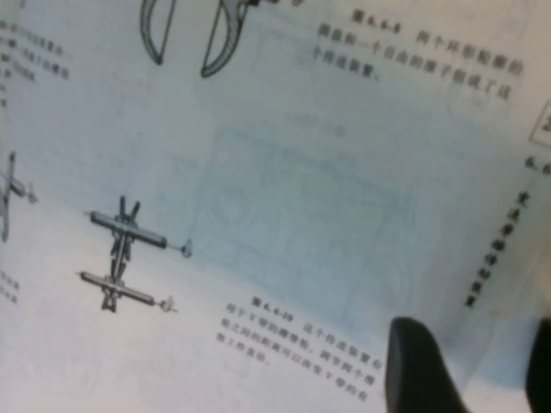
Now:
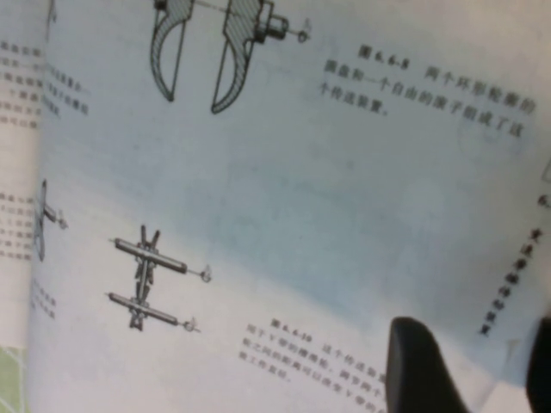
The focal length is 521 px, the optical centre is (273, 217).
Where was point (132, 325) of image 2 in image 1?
[104, 306]
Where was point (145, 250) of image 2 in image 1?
[124, 224]
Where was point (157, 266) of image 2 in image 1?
[136, 241]
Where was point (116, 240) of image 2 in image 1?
[92, 213]
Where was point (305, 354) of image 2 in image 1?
[285, 334]
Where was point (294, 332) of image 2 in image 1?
[275, 311]
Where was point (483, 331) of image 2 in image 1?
[468, 303]
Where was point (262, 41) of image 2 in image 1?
[256, 4]
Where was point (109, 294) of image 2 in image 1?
[81, 273]
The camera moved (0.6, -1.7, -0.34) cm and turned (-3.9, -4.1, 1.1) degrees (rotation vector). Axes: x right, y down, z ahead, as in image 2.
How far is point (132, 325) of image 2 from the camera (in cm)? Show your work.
Match in image 1: (104, 306)
Lens distortion: small
Without the rotation = (104, 306) rotated by (3.9, 4.1, -1.1) degrees = (147, 271)
Disparity in y = 271 - 325 = -54 px
Pixels from centre = 271 - 217 = 54 px
Depth = (focal length * move down - pixels from centre * move ahead) / disparity = (521 * (-1.7) - 54 * (-0.34)) / (-54) = (-885.7 - (-18.36)) / (-54) = -867.34 / (-54) = 16.1 cm
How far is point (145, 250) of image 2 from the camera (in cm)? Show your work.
Match in image 1: (124, 224)
Lens distortion: small
Without the rotation = (124, 224) rotated by (3.9, 4.1, -1.1) degrees = (163, 191)
Disparity in y = 191 - 250 = -59 px
Pixels from centre = 191 - 217 = -26 px
Depth = (focal length * move down - pixels from centre * move ahead) / disparity = (521 * (-1.7) - (-26) * (-0.34)) / (-59) = (-885.7 - 8.84) / (-59) = -894.54 / (-59) = 15.2 cm
